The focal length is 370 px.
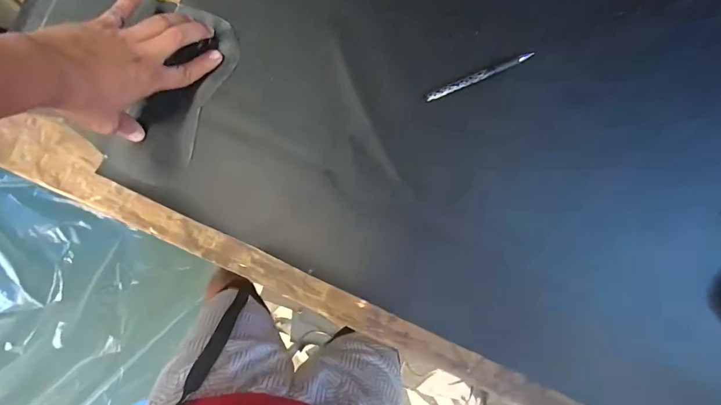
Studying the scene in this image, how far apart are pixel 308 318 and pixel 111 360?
0.569 metres

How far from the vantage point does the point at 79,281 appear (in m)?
0.873

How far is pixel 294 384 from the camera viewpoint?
0.515 metres

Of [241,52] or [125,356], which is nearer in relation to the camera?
[241,52]

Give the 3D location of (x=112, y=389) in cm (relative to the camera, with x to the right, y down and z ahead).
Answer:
(-65.9, 49.7, 97.1)

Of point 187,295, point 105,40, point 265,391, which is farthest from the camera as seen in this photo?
point 187,295

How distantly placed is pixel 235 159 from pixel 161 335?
0.914 meters

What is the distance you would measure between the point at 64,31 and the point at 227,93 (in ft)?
0.512

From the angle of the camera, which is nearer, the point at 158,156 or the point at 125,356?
the point at 158,156

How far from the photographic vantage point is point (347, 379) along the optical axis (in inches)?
21.92

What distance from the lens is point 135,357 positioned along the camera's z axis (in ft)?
3.353

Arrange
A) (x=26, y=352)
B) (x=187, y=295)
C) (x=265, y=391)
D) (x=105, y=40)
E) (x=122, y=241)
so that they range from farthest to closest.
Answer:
(x=187, y=295), (x=122, y=241), (x=26, y=352), (x=265, y=391), (x=105, y=40)

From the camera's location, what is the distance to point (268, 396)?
0.477 metres

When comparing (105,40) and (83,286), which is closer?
(105,40)

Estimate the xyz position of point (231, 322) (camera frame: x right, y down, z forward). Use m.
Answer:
(-0.204, 0.190, 0.578)

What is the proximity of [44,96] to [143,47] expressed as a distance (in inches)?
4.51

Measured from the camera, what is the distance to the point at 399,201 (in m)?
0.463

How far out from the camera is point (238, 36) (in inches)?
16.87

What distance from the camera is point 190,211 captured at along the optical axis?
1.411 ft

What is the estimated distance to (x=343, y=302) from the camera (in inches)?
17.06

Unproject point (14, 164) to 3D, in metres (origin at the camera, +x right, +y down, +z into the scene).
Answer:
(-0.402, -0.044, 0.424)

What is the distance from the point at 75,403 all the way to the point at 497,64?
3.874ft

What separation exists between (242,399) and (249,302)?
273 millimetres
